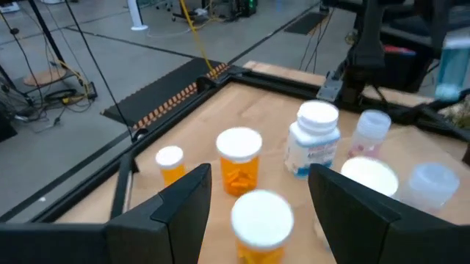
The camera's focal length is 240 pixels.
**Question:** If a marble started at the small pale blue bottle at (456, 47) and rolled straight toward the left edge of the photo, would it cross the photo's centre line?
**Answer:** yes

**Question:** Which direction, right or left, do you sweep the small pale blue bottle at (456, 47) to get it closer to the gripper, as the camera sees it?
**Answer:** left

